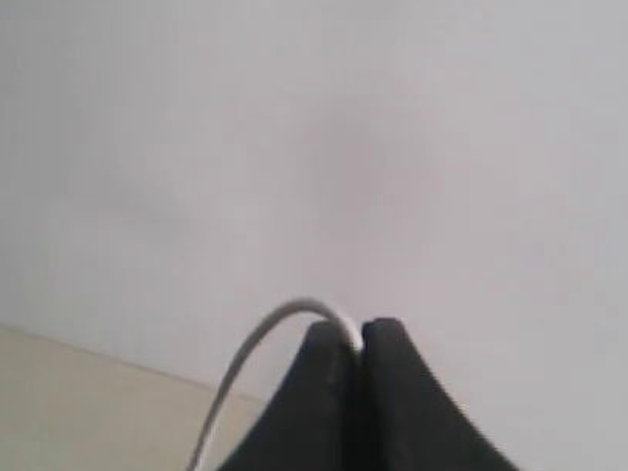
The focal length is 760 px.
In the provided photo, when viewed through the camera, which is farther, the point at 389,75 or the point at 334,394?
the point at 389,75

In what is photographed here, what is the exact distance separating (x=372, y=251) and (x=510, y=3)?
258mm

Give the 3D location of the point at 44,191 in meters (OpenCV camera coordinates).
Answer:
(-0.265, -0.044, 0.766)

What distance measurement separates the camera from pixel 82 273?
82.2cm

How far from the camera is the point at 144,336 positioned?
0.856m

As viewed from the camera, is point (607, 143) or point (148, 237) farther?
point (148, 237)

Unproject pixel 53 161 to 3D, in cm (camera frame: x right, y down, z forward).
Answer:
(-24.8, -7.1, 73.9)

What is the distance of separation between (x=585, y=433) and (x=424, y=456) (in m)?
0.724

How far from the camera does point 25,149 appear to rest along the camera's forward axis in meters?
0.740

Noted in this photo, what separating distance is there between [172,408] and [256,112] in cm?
38.4

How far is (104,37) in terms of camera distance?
0.636 m

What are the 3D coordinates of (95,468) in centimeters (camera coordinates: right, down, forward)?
(-21.8, 23.1, 80.6)

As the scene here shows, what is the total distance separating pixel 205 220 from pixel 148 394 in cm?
25.4

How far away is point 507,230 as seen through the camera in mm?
631

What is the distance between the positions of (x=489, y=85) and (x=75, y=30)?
0.346 m

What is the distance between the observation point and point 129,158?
2.321 ft

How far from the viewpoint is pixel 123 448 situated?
825mm

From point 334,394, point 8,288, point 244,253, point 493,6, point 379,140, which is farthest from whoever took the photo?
point 8,288

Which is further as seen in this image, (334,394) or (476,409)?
(476,409)

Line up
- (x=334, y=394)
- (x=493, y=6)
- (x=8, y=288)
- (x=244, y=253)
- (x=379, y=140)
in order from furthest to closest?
(x=8, y=288), (x=244, y=253), (x=379, y=140), (x=493, y=6), (x=334, y=394)

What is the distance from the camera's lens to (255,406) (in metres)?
0.870

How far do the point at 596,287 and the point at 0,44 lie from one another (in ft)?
1.813

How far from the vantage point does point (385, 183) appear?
64.2cm
